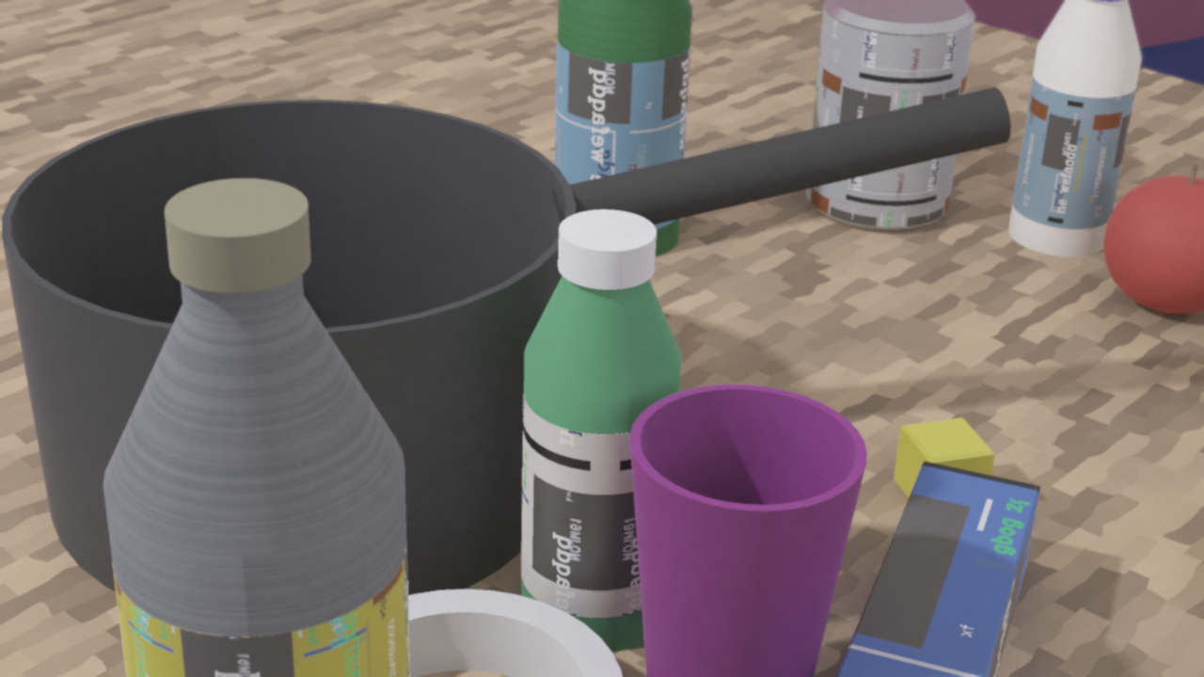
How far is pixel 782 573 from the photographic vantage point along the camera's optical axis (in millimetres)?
502

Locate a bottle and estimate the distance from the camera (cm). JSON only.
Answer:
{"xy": [588, 422], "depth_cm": 55.1}

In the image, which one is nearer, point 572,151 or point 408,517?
point 408,517

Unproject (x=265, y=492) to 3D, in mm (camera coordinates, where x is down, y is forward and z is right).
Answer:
(33, 379, -72)

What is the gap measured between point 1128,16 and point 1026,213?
0.352 ft

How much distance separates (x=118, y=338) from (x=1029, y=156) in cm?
48.7

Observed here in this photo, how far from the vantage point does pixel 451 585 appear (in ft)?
2.025

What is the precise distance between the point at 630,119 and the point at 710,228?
0.095 metres

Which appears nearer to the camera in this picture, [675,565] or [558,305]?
[675,565]

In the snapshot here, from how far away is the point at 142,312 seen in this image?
28.24 inches

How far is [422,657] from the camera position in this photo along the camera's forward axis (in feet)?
1.895

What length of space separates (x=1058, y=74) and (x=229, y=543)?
57.3 centimetres

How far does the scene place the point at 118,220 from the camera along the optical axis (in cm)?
69.3

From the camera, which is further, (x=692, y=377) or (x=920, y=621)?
(x=692, y=377)

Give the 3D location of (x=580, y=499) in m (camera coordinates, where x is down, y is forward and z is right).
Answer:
(0.052, 0.565, -0.007)

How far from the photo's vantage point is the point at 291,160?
0.724 m

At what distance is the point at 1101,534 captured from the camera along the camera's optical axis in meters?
0.665

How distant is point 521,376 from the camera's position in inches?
23.74
